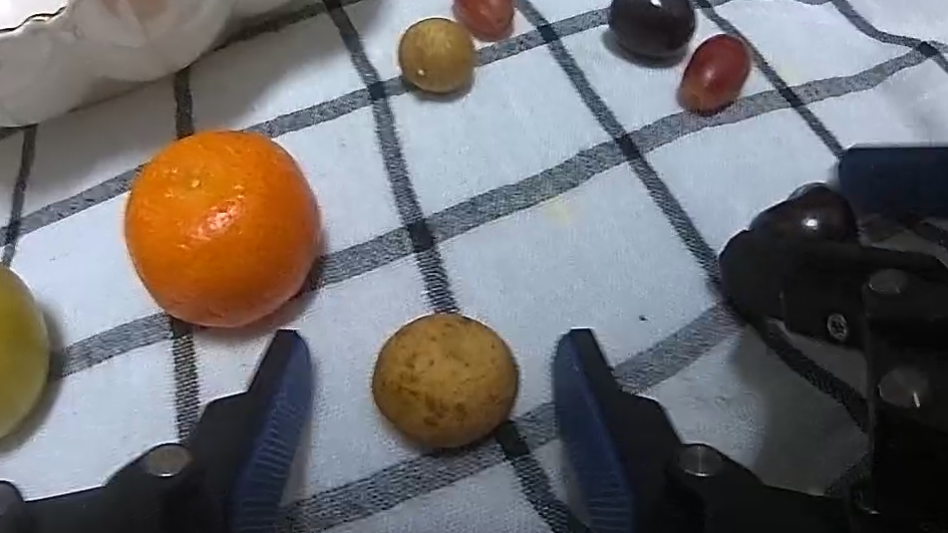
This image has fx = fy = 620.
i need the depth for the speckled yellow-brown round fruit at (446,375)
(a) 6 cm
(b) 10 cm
(b) 10 cm
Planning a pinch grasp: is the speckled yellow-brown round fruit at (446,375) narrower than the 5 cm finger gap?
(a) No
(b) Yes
(b) Yes
